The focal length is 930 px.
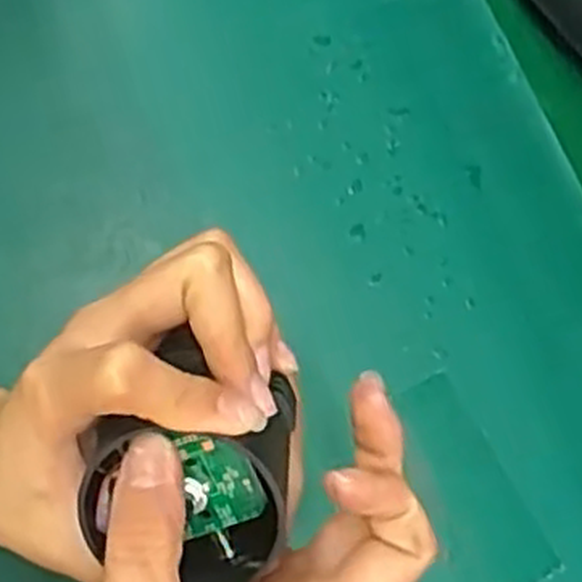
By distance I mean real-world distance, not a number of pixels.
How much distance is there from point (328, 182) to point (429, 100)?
2.66 inches

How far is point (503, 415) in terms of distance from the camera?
0.439 m

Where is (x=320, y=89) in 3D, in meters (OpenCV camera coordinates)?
(0.014, -0.100, 0.458)

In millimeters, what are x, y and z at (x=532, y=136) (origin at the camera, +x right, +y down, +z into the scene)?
(118, -77, 465)

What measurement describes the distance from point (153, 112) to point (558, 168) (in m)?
0.200

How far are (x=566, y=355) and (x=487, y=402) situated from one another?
4.4cm

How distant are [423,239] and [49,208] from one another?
183 mm

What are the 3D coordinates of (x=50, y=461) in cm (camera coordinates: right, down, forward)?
(-6.8, 4.8, 25.9)

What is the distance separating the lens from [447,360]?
44.0 centimetres

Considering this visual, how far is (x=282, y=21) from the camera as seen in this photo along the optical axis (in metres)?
0.469

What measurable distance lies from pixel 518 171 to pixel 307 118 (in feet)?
0.348

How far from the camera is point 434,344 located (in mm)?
440

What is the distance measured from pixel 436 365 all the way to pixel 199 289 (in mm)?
217

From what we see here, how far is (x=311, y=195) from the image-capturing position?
448 millimetres

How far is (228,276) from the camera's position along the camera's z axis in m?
0.250

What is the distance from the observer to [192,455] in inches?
10.02

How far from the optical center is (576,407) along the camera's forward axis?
1.452 feet

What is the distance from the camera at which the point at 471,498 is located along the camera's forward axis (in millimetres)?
427
